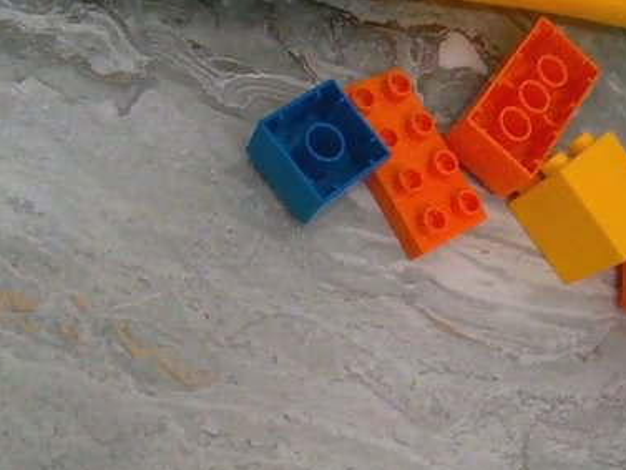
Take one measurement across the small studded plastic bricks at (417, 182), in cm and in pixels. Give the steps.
Real size ≈ 6.1 cm
Edge pixels: (359, 82), (450, 238)
Size in the image = sqrt((450 - 359)^2 + (238 - 82)^2) = 181 px
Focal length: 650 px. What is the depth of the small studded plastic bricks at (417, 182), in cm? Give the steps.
Depth = focal length * real size / size in the image = 650 * 6.1 / 181 = 21.9 cm
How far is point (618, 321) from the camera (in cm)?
25.2
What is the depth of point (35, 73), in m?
0.20
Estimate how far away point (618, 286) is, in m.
0.26
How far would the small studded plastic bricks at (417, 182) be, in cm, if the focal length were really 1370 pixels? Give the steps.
Depth = focal length * real size / size in the image = 1370 * 6.1 / 181 = 46.2 cm
